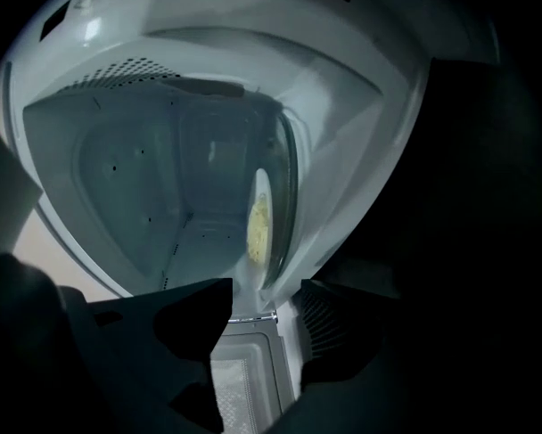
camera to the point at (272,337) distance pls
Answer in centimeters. ~19.5 cm
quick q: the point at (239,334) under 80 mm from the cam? no
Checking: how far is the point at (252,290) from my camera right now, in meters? ~0.255 m
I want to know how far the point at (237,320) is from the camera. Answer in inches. ~8.1 in
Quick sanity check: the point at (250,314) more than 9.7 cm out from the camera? yes
